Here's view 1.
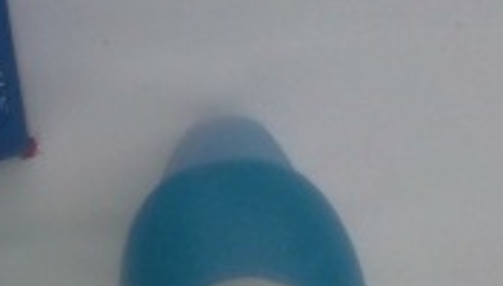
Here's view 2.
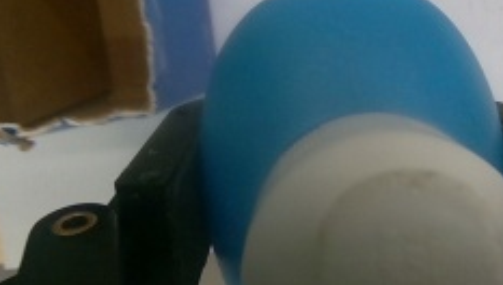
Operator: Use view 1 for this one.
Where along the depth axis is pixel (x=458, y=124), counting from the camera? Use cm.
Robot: Close to 29.0 cm.
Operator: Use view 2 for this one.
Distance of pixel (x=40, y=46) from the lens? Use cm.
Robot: About 30.8 cm.
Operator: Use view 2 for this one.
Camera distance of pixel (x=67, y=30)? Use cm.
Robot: 34.3 cm, roughly.
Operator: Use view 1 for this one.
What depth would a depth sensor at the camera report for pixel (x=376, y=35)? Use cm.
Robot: 28.3 cm or so.
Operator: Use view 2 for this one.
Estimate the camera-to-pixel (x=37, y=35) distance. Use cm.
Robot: That's 30.5 cm.
